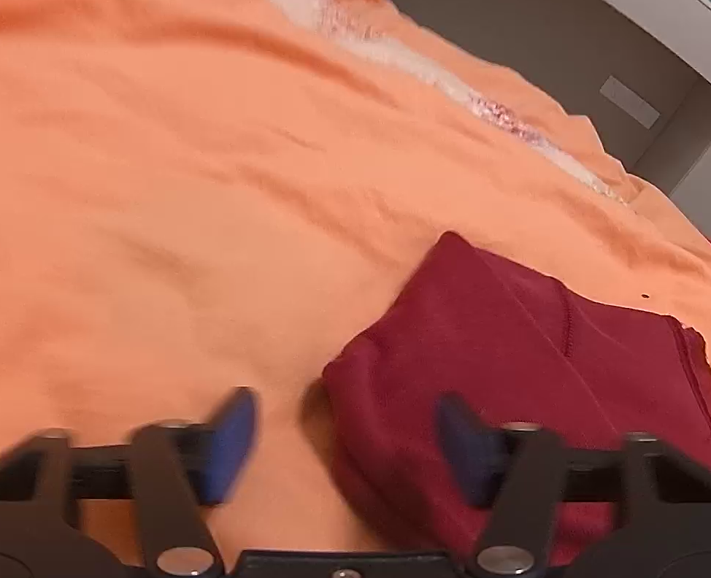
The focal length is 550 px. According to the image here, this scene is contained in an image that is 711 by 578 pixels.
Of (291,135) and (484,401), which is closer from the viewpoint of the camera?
(484,401)

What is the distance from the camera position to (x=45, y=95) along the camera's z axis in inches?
8.35

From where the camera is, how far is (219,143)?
25.3 cm

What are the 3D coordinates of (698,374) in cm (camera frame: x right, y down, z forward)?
(21.5, 5.5, 29.0)

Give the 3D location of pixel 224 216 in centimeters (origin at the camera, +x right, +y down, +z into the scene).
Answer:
(-5.3, -2.9, 21.8)

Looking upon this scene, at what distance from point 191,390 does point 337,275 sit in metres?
0.10

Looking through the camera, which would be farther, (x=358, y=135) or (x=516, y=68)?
(x=516, y=68)

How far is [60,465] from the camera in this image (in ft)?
0.27

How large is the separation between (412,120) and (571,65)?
6.029 feet

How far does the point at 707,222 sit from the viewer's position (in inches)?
57.18

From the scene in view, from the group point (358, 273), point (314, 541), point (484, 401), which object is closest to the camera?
point (314, 541)

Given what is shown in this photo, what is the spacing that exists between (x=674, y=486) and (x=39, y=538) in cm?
10.3

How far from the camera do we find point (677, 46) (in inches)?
49.58

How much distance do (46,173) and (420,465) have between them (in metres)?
0.17

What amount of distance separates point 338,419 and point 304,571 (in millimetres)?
108

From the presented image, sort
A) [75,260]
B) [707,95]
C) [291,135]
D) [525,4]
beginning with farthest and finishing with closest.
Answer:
1. [525,4]
2. [707,95]
3. [291,135]
4. [75,260]

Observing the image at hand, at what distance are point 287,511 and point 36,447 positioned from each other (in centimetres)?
7.1

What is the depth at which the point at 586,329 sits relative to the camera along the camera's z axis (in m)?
0.27

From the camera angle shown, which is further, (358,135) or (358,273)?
(358,135)

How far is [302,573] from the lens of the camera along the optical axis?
0.202ft

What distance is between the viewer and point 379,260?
257mm

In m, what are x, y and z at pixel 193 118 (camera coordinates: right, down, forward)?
(-0.081, -0.085, 0.255)

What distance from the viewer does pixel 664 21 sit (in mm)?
1239
